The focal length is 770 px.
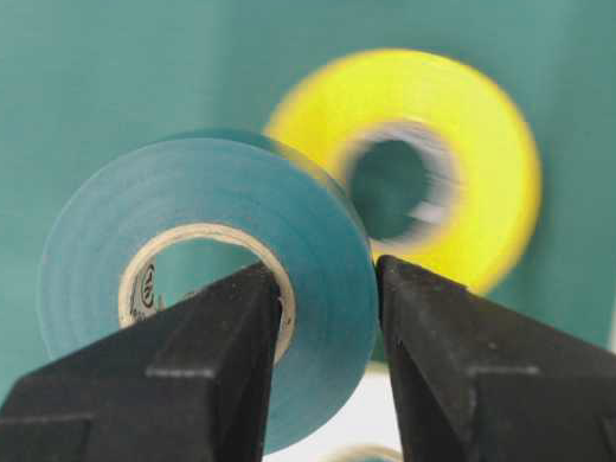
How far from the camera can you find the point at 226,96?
221 mm

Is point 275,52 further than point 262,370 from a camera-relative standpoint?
Yes

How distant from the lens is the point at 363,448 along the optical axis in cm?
21.2

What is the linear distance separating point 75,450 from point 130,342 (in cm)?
2.0

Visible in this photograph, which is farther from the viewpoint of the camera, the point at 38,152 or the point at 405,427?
the point at 38,152

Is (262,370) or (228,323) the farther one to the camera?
(262,370)

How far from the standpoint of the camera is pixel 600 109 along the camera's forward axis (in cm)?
23.3

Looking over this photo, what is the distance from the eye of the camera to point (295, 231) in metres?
0.133

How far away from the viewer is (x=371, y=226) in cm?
22.1

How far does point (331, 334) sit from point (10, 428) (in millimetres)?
70

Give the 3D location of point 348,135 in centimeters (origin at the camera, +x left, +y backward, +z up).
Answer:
(-1.1, -20.9, 2.6)

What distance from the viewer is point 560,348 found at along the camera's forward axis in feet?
0.301

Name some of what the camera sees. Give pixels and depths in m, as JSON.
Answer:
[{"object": "teal tape roll", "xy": [215, 184], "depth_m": 0.130}, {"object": "yellow roll", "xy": [486, 164], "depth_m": 0.210}]

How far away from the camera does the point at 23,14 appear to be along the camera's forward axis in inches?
8.42

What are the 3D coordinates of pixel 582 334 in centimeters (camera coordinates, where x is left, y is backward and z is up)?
(-8.4, -23.5, -3.2)

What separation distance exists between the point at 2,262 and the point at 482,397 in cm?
17.2

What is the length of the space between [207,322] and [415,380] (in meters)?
0.039

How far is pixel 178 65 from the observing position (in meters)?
0.219
